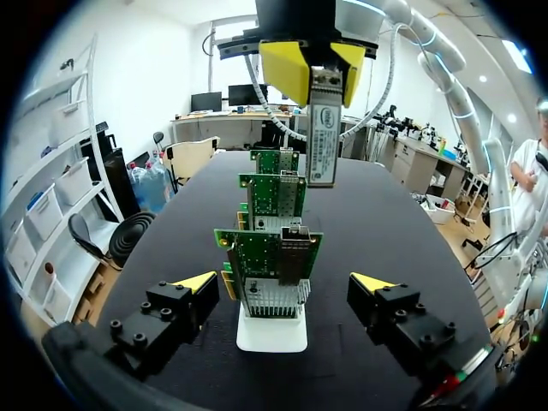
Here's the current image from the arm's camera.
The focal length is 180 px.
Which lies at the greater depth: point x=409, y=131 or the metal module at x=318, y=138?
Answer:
Point x=409, y=131
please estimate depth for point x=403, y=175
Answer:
Approx. 164.3 centimeters
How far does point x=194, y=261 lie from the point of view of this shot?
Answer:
Approx. 25.0 centimeters
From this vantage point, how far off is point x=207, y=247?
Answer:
Approx. 27.6 centimeters
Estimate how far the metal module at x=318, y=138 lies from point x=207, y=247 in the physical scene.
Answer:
Approx. 26.3 centimeters
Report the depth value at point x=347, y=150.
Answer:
Approx. 274.5 centimeters
